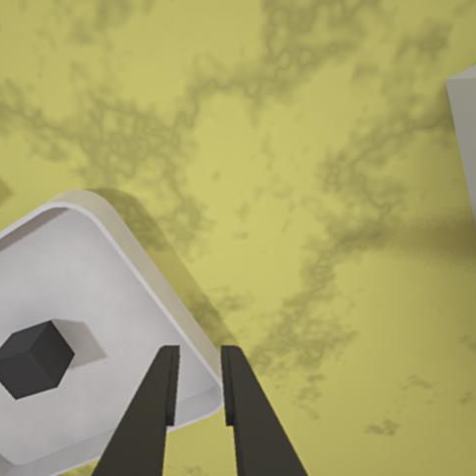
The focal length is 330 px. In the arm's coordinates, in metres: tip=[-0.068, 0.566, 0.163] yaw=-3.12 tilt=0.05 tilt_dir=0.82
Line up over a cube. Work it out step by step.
Cube: at (32, 360)
Spot straight below the gripper: (205, 237)
Offset right in the image ≈ -0.087 m
Offset up in the image ≈ -0.056 m
Image right, in the arm's axes = (cos(yaw), sin(yaw)) = (cos(-3.12), sin(-3.12)) = (-1.000, -0.022)
Image up, in the arm's axes = (-sin(yaw), cos(yaw)) = (0.022, -1.000)
Move = offset right × image right + offset up × image up = -0.087 × (-1.000, -0.022) + (-0.056) × (0.022, -1.000) = (0.086, 0.058) m
New position = tip + move = (-0.068, 0.566) + (0.086, 0.058) = (0.018, 0.624) m
Length of the move = √(0.086² + 0.058²) = 0.104 m
Lined up to begin with (within 0.02 m)? 0.104 ≥ 0.02, so no
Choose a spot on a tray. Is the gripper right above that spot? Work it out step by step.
Tray: at (24, 295)
Spot straight below the gripper: (205, 237)
Offset right in the image ≈ -0.101 m
Offset up in the image ≈ -0.035 m
Image right, in the arm's axes = (cos(yaw), sin(yaw)) = (cos(-3.12), sin(-3.12)) = (-1.000, -0.022)
Image up, in the arm's axes = (-sin(yaw), cos(yaw)) = (0.022, -1.000)
Move = offset right × image right + offset up × image up = -0.101 × (-1.000, -0.022) + (-0.035) × (0.022, -1.000) = (0.100, 0.037) m
New position = tip + move = (-0.068, 0.566) + (0.100, 0.037) = (0.032, 0.603) m
Length of the move = √(0.100² + 0.037²) = 0.107 m
Lined up (within 0.02 m)? 0.107 ≥ 0.02, so no
